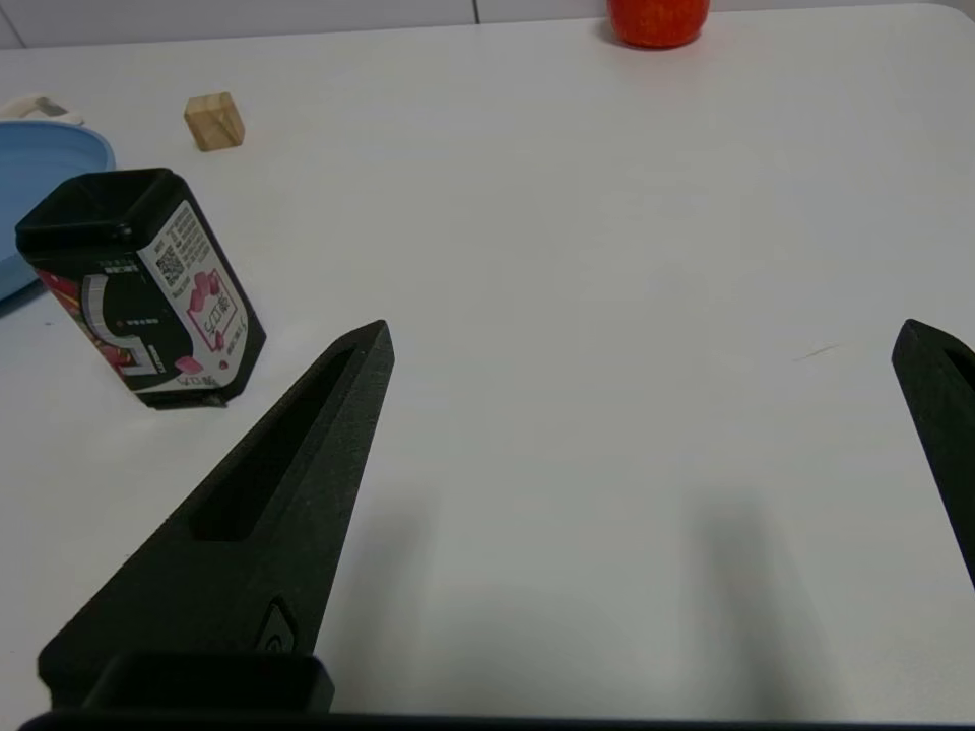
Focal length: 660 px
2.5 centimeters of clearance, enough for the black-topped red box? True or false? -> false
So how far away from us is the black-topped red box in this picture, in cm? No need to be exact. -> 22 centimeters
